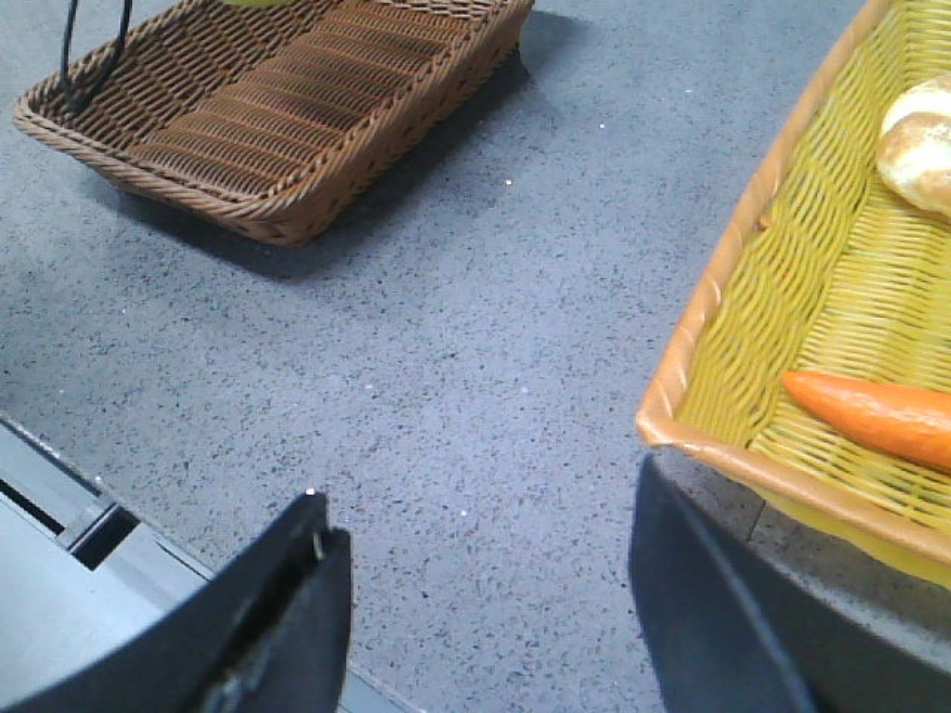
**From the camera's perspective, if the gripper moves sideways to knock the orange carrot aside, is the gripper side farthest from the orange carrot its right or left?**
Left.

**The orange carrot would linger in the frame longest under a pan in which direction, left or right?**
Right.

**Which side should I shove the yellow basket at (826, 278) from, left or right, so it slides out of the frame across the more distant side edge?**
Right.

